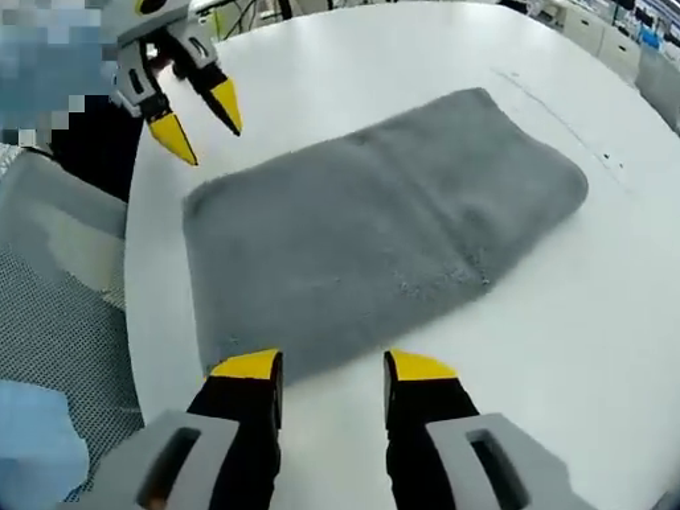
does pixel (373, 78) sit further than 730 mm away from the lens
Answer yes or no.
no

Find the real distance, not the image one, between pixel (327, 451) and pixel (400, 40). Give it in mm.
571

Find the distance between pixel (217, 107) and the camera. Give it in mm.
188

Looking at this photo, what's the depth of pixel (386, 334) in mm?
178

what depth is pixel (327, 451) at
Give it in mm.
147

